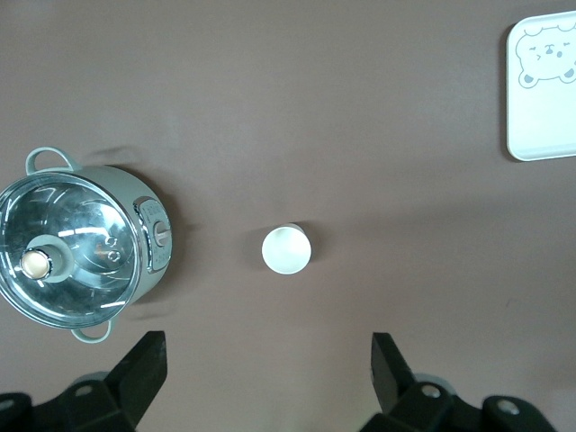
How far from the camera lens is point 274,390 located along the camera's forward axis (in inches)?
27.10

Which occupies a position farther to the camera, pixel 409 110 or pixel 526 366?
pixel 526 366

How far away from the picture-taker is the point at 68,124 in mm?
616

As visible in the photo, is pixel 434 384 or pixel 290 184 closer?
pixel 434 384

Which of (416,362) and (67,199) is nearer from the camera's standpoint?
(67,199)

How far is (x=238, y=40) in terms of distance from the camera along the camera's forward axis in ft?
1.890

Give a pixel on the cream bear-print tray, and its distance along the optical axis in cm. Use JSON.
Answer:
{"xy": [540, 126], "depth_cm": 57.2}

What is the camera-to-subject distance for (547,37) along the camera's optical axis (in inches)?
21.58

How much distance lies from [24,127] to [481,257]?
2.789 ft

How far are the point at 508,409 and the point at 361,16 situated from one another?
1.982ft

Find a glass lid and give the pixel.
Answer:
(82, 261)

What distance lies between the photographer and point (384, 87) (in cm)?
57.7

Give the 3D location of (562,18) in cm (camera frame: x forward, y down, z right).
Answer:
(54.2, -31.3, 42.3)

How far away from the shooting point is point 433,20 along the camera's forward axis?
0.555 m

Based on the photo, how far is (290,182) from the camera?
614mm

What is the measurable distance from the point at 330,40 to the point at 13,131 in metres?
0.584

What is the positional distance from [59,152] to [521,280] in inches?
30.93

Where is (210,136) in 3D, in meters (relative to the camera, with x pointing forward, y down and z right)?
(0.607, -0.145, -0.141)

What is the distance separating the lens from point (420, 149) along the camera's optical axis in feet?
1.941
